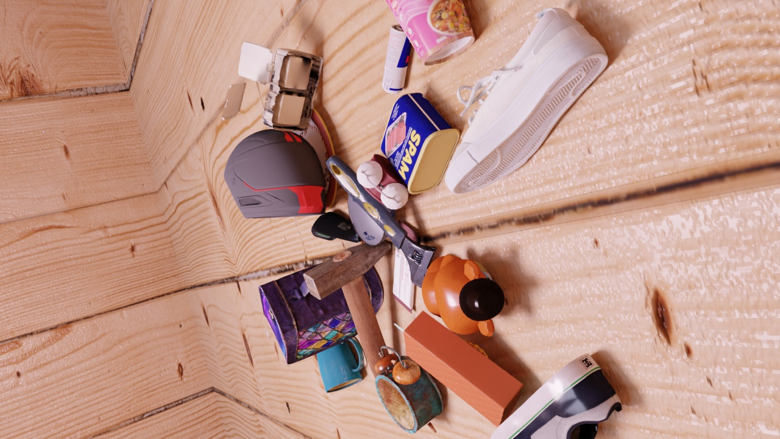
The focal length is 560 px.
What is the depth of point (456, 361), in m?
0.779
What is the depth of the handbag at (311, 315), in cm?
106.1
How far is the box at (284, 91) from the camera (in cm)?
100.1
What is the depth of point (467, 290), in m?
0.720
